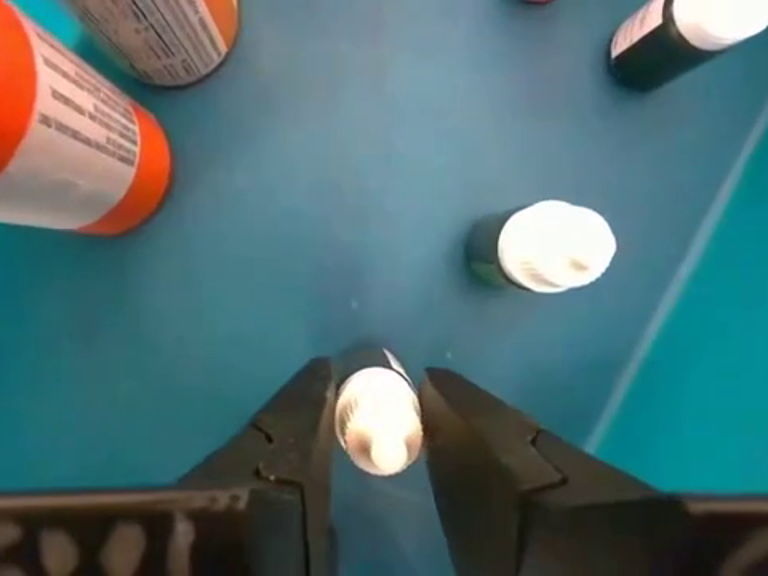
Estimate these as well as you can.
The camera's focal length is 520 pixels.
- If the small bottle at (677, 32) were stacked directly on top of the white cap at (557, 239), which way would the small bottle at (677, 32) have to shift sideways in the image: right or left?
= left
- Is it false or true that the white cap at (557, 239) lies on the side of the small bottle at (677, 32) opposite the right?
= true
